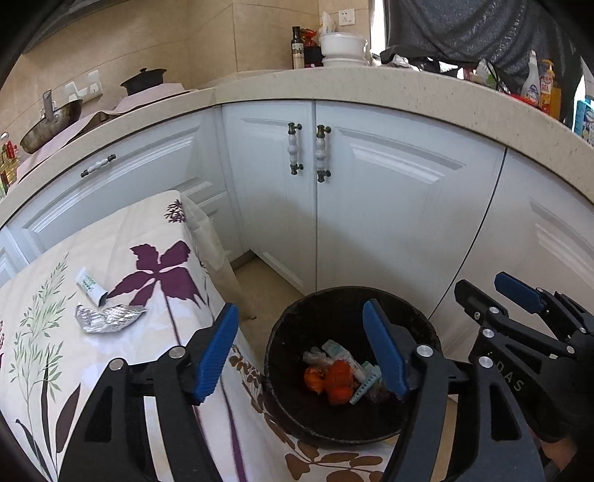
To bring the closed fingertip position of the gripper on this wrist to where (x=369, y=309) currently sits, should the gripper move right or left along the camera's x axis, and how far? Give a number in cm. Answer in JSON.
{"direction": "right", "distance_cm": 3.5}

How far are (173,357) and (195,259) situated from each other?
0.21m

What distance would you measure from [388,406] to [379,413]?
21 mm

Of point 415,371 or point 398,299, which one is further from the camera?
point 398,299

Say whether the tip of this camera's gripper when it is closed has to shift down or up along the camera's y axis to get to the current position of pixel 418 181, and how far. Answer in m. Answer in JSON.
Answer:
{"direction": "up", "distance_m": 0.141}

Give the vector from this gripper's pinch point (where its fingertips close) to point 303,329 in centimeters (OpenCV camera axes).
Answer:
(0.6, 10.9, 26.2)

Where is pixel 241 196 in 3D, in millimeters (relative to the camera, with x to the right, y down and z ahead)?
(-216, -193, 803)

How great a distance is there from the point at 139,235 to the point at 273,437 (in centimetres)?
29.0

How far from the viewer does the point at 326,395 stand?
0.36 meters

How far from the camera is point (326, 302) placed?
1.304 ft

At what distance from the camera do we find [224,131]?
656mm

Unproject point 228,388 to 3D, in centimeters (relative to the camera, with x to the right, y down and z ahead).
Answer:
(-5.1, 10.0, 13.5)

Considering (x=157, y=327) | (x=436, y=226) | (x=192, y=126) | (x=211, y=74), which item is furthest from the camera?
(x=211, y=74)

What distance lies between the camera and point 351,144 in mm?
367

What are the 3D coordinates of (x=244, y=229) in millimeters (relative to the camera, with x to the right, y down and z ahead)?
(-235, -82, 937)

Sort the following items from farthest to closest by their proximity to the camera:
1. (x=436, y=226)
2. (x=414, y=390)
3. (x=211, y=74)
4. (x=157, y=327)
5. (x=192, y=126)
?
(x=211, y=74) → (x=192, y=126) → (x=436, y=226) → (x=157, y=327) → (x=414, y=390)

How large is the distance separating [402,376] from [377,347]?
26 millimetres

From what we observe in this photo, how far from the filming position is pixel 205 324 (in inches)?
6.82

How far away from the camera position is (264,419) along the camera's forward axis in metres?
0.18

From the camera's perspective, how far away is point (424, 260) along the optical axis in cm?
37.3

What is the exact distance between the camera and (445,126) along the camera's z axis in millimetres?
229

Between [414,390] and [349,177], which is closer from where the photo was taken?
[414,390]

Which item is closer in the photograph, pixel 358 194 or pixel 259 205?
pixel 358 194

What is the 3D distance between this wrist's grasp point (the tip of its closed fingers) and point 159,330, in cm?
11.9

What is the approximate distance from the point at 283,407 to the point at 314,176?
0.44 meters

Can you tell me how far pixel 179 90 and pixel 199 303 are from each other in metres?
0.77

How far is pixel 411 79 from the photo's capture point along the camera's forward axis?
20.3 cm
